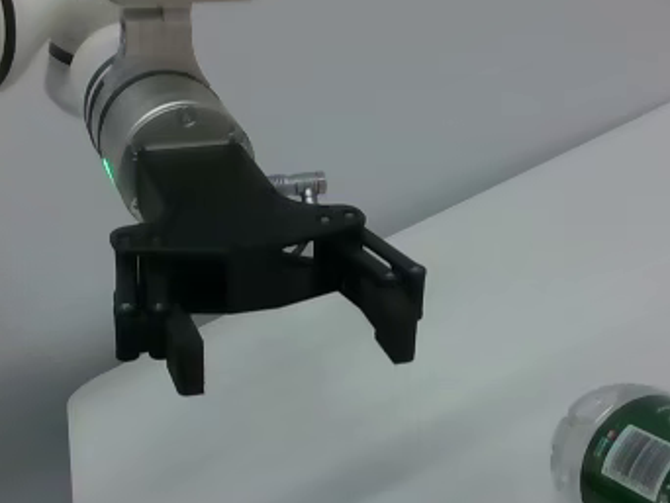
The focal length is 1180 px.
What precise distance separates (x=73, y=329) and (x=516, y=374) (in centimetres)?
37.6

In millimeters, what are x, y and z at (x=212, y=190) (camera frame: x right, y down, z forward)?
(-48, -24, 468)

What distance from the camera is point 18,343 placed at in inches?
34.02

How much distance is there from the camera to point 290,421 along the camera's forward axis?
686mm

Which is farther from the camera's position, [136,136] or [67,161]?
[67,161]

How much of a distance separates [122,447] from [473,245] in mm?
278

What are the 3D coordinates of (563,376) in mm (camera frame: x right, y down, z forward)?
(118, 65, 613)

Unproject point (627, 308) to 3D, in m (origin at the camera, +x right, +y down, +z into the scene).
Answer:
(0.162, 0.032, 0.658)

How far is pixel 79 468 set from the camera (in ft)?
2.428

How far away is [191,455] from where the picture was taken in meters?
0.695

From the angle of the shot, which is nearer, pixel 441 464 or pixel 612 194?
pixel 441 464

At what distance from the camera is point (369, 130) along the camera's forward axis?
905 millimetres

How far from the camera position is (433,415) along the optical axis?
62.7 centimetres

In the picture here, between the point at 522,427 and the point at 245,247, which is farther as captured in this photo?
the point at 522,427

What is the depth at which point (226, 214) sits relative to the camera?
0.455 meters

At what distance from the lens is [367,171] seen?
91.5 cm

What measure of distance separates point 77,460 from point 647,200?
40.7cm

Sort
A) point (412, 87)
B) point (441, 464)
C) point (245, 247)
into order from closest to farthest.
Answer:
point (245, 247) → point (441, 464) → point (412, 87)

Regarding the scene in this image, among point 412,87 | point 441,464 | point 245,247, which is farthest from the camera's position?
point 412,87

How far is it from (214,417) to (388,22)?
332 millimetres

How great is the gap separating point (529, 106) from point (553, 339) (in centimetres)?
31.6

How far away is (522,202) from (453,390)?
26.2 cm

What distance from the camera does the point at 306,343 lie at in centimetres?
78.6
